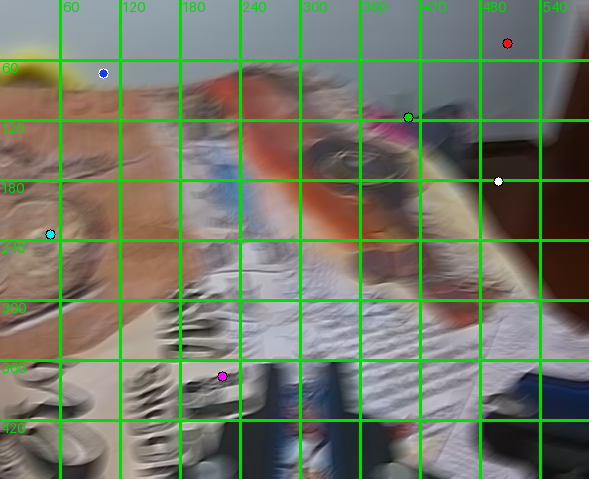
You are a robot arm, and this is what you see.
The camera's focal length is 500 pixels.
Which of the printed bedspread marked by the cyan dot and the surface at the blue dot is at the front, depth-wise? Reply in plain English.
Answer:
The printed bedspread marked by the cyan dot is the nearer one.
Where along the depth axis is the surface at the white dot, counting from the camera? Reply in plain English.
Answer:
Approximately 6.2 feet.
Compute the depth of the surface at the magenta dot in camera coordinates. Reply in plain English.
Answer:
1.0 feet or so.
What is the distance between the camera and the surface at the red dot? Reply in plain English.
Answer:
Depth: 5.7 feet.
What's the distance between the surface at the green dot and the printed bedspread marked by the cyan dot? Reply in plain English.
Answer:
Just about 5.1 feet.
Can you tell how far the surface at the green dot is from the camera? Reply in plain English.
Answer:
Maybe 5.9 feet.
